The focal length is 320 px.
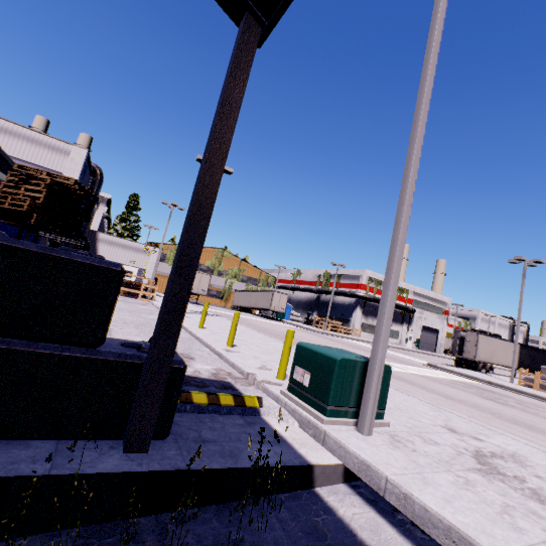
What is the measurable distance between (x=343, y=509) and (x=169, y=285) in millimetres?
3390

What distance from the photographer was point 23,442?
344 cm

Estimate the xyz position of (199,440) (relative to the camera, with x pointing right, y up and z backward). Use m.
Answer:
(-0.93, -2.17, -4.30)

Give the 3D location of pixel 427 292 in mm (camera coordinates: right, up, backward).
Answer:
(28751, -3668, -58614)

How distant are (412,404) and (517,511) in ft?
15.6

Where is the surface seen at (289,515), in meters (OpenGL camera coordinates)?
(0.19, -2.71, -3.70)

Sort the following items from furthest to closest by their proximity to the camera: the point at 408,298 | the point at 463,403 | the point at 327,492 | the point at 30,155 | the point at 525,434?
the point at 408,298 > the point at 30,155 > the point at 463,403 > the point at 525,434 > the point at 327,492

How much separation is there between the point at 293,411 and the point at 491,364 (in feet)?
114

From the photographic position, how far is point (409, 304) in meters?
56.5

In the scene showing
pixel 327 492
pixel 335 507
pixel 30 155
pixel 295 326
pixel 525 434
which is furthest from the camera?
pixel 295 326

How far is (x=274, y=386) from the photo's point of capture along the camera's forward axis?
23.0 ft

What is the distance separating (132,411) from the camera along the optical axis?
12.5 feet

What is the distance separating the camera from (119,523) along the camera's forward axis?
325cm

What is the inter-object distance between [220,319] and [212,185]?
62.4ft

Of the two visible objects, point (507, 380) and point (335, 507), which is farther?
point (507, 380)

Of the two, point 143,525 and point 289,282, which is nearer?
point 143,525

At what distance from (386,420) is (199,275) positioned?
3823 centimetres

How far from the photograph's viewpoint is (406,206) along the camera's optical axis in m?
5.49

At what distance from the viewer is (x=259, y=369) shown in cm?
850

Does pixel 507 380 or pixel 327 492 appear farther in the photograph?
pixel 507 380

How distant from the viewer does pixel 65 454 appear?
3.38 metres

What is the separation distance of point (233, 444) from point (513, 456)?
5.08 metres

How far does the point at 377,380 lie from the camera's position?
17.1ft
